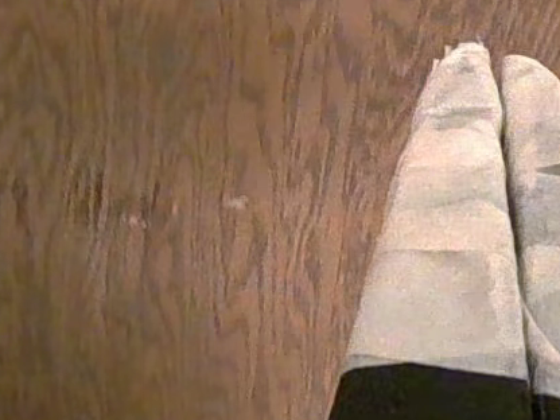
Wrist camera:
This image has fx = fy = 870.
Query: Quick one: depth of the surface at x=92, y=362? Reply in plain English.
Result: The photo places the surface at x=92, y=362 at a depth of 64.4 cm.
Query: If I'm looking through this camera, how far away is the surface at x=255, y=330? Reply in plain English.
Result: The surface at x=255, y=330 lies at roughly 62.9 cm from the camera.
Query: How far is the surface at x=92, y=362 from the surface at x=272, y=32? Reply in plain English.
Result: In the real scene, the surface at x=92, y=362 and the surface at x=272, y=32 are separated by 26.4 cm, point to point.
